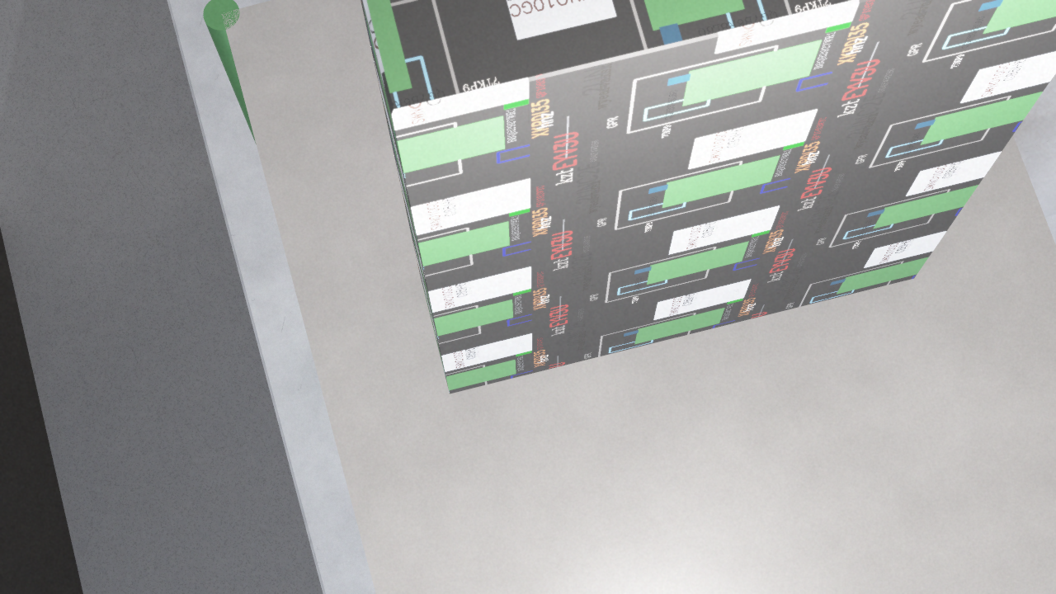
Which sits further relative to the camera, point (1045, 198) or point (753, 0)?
point (1045, 198)

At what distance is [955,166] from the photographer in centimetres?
61.8

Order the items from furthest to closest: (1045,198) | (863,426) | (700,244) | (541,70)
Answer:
(1045,198) → (863,426) → (700,244) → (541,70)

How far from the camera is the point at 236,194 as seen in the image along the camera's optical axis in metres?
1.372

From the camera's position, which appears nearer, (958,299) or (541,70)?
(541,70)

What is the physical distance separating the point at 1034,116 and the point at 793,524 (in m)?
0.477

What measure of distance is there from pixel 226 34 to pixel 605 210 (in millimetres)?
290

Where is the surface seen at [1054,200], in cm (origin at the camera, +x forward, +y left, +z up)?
(132.2, -38.2, 7.0)

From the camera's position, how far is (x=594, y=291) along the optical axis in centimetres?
65.3

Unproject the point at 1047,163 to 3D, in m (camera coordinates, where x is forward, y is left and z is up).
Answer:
(1.223, -0.348, 0.089)

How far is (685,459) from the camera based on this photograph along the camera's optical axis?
0.739m

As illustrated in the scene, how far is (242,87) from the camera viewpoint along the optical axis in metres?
0.785

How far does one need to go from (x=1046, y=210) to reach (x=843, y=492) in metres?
0.678

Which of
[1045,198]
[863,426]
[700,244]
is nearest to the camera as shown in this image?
[700,244]

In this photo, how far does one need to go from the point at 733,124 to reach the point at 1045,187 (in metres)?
0.819

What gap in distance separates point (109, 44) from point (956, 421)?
1.688m

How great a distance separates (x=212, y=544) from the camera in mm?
2069

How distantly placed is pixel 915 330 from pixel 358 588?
0.635 metres

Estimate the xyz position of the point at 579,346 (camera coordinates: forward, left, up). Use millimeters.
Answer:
(724, -20, -19)

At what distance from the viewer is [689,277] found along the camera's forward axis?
0.668 meters

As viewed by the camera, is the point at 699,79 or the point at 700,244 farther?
the point at 700,244

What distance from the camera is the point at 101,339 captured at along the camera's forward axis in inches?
84.12

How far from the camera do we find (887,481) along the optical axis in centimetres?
73.6
